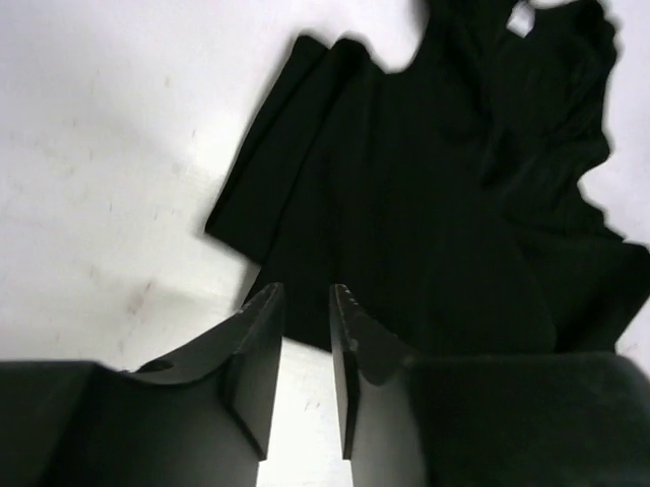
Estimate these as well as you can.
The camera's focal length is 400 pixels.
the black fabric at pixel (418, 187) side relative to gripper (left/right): Right
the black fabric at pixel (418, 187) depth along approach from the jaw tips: 119 millimeters
